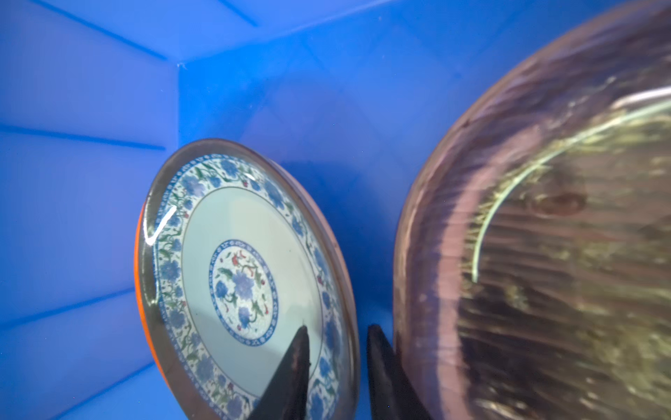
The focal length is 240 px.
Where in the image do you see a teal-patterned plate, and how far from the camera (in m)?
[236, 261], 0.128 m

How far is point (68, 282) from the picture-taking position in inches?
5.58

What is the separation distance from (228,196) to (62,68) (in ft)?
0.393

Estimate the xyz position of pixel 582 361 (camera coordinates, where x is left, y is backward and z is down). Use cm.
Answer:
(-7.2, -6.9, 4.3)

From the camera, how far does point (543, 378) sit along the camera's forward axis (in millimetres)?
73

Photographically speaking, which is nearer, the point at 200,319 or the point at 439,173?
the point at 439,173

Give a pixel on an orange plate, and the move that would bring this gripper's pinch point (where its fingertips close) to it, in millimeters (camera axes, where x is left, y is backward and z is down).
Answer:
(136,254), offset (127, -53, -22)

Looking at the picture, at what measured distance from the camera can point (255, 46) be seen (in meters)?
0.138

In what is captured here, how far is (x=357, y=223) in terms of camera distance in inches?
4.42

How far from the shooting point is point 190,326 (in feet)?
0.488

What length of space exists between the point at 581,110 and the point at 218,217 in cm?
14.4

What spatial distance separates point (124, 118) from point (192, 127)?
39 mm

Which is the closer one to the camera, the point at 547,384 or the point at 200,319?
the point at 547,384

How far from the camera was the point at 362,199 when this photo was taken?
0.362 ft

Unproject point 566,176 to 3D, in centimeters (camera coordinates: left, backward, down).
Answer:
(-6.1, -6.2, -0.7)

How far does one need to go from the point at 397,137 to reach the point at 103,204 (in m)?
0.187

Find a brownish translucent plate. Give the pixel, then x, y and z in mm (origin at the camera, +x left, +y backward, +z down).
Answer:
(544,254), at (-62, -70, 14)

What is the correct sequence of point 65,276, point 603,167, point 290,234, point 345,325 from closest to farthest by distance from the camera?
point 603,167 < point 345,325 < point 290,234 < point 65,276

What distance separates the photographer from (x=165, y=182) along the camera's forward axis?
13.0 centimetres

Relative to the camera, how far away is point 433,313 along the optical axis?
0.259 feet
